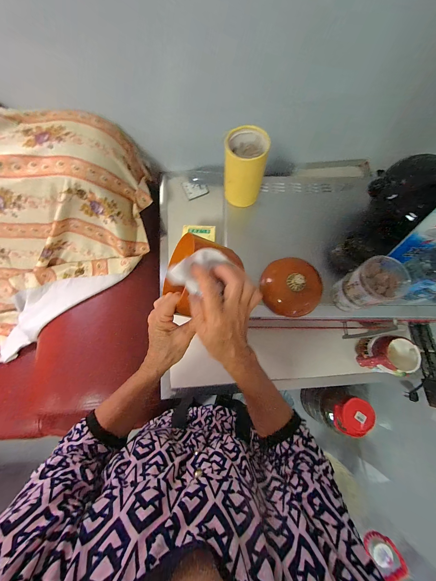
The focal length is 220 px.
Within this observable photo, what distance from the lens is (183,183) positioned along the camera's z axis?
2.892 feet

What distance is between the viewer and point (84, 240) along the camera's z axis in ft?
2.421

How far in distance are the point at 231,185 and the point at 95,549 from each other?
1.784 ft

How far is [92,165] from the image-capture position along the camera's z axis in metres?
0.604

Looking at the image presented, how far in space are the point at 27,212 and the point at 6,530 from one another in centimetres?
73.0

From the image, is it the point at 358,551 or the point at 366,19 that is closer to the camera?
the point at 358,551

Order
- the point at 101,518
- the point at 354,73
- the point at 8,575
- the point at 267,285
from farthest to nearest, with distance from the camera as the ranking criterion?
the point at 354,73 > the point at 267,285 > the point at 101,518 > the point at 8,575

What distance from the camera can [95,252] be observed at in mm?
764

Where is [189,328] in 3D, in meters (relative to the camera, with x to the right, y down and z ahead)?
(-0.040, 0.053, 0.307)

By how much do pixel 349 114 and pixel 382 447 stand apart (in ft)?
4.503

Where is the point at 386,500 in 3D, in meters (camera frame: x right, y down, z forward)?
(0.756, 0.942, 0.989)

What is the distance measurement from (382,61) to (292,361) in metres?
1.012

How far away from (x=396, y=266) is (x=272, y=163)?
29.73 inches

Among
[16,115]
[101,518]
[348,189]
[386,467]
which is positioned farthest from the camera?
[386,467]

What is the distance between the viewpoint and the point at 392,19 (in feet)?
1.938

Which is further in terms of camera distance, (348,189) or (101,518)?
(348,189)

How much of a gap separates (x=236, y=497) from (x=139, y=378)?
0.579 feet

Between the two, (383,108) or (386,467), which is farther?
(386,467)

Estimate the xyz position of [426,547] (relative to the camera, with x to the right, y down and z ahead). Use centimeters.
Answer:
(79.4, 97.6, 83.9)

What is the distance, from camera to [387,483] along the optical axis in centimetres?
98.4

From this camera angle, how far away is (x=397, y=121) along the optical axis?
68.5cm

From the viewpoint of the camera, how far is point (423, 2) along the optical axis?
546mm

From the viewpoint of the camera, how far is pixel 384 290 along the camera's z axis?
367 millimetres
